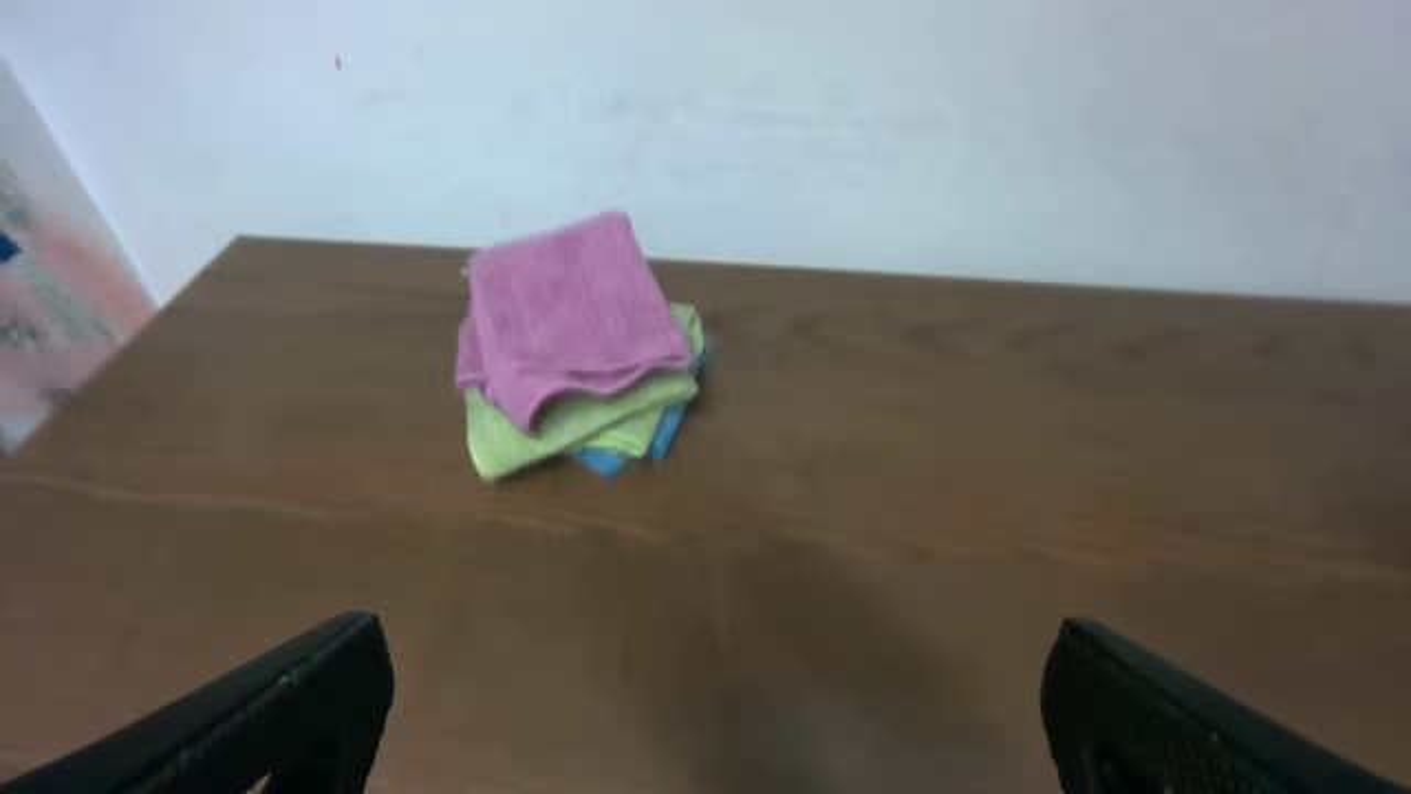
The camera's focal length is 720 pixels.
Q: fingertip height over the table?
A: 0.331 m
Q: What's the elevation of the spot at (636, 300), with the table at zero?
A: 0.112 m
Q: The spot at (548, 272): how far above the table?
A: 0.114 m
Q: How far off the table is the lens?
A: 0.421 m
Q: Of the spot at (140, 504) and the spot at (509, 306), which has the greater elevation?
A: The spot at (509, 306)
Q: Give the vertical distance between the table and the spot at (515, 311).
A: 0.104 m
